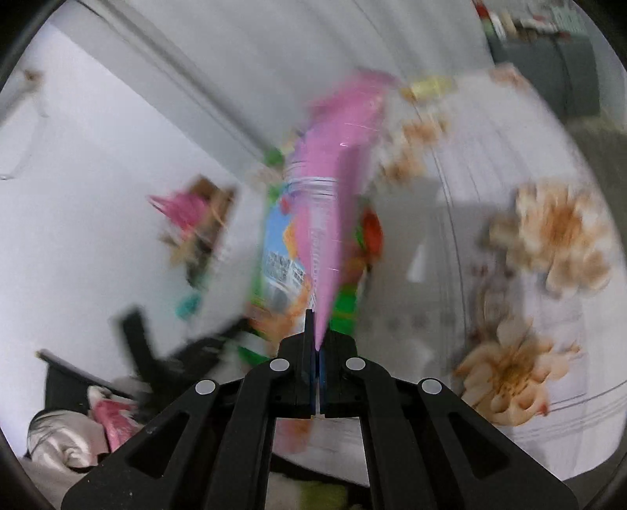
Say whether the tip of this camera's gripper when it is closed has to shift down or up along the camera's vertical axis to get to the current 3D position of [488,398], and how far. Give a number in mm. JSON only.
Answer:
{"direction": "down", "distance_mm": 73}

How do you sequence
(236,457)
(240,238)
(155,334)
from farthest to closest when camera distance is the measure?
(155,334), (240,238), (236,457)

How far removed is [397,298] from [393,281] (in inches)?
0.79

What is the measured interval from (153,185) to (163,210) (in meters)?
0.19

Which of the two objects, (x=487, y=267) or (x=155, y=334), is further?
(x=155, y=334)

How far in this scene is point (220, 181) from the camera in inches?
50.13

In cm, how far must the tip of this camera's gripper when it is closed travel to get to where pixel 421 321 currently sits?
11.9

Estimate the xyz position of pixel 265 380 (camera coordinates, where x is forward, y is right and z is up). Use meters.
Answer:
(0.067, -0.017, -0.037)

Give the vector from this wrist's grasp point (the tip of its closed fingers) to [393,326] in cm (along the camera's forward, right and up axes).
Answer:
(8.8, 6.9, -2.7)

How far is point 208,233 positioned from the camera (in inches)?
45.30

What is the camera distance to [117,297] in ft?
3.52

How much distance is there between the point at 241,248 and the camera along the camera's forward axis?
47.0 cm

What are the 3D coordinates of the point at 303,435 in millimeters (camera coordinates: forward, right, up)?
(212, -19, -190)

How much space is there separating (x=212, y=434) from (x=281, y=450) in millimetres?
238

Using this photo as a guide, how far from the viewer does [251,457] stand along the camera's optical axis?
0.127 ft

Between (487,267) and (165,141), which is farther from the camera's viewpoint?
(165,141)

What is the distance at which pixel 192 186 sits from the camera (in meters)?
1.25

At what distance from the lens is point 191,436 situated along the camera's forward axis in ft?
0.14

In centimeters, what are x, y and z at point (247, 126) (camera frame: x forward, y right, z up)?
(109.2, -38.6, 70.6)

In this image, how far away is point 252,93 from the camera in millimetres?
926

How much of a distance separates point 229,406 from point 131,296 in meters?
1.60

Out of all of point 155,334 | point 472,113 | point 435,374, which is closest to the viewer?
point 435,374

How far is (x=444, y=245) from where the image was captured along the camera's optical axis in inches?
8.77

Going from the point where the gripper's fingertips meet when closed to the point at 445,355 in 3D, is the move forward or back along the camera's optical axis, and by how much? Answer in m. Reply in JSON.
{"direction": "forward", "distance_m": 0.045}

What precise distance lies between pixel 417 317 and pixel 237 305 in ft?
0.94

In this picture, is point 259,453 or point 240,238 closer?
point 259,453

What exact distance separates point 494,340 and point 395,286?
115mm
